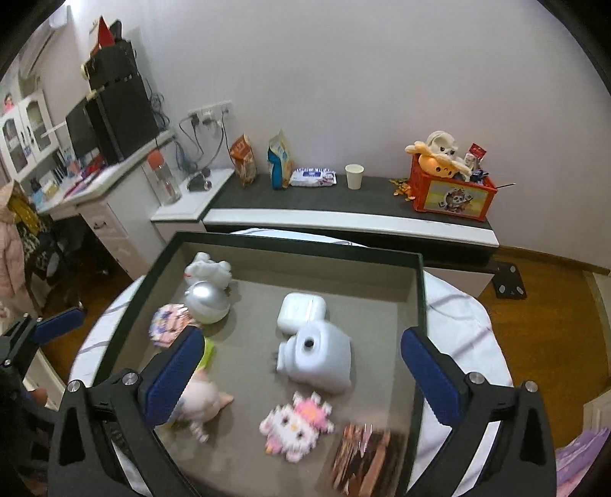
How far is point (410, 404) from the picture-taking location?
13.4 cm

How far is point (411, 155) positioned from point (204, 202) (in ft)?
2.94

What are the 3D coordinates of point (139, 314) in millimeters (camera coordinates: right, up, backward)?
(-177, -57, -210)

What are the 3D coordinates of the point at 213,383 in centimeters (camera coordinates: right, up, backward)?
(-8.3, -11.5, -19.2)

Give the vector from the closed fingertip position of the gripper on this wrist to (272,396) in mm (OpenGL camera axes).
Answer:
(-26, -81, -53)

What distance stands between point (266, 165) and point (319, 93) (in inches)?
16.97

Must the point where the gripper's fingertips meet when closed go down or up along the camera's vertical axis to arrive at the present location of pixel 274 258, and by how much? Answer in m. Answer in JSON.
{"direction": "up", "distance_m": 0.041}

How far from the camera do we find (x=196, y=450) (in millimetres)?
147

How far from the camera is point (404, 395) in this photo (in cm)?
15.2

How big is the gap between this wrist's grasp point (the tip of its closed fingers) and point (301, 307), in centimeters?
8.7

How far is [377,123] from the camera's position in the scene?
787mm

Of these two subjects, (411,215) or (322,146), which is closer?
(411,215)

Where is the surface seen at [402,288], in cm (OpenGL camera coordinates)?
(10.3, -2.6, -22.3)

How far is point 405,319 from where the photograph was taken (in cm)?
21.0

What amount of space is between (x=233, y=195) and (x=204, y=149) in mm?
331

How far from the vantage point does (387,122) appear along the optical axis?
30.37 inches

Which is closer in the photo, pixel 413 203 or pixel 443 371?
pixel 443 371

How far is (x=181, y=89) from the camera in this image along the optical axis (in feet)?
2.52

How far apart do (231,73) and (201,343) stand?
41.24 inches

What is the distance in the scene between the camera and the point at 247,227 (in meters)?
0.85

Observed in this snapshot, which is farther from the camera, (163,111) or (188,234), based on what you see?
(163,111)

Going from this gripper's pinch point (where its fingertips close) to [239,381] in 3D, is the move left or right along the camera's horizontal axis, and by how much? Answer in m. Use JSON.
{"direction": "left", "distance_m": 0.058}

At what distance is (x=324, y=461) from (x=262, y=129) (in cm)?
108.1

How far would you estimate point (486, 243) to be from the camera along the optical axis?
25.98 inches

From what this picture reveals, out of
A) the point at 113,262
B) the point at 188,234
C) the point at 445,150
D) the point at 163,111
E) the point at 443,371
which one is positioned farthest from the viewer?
the point at 113,262

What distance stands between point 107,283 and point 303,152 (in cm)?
158.1

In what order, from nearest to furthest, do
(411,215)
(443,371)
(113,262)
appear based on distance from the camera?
(443,371) → (411,215) → (113,262)
